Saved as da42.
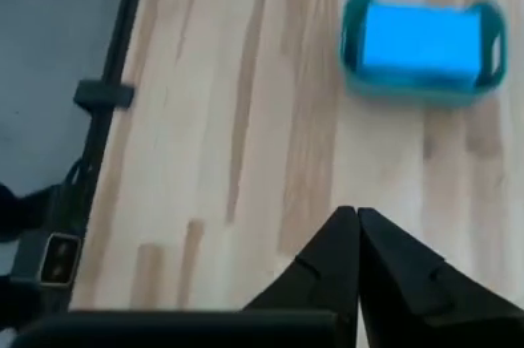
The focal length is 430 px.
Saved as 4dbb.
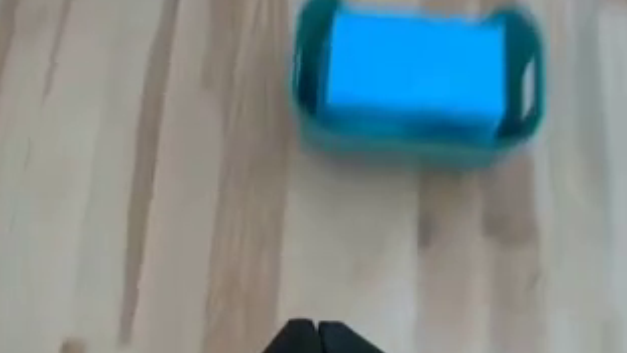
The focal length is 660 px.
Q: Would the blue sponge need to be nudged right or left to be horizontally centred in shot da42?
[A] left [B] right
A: A
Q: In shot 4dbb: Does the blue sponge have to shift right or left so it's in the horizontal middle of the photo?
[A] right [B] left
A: B
